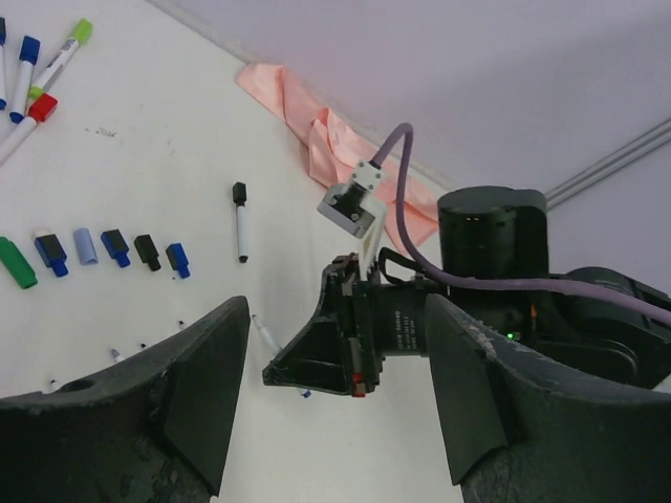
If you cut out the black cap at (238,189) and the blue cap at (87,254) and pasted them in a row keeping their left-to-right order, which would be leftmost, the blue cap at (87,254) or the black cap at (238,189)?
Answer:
The blue cap
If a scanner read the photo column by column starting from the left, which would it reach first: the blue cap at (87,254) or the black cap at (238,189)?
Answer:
The blue cap
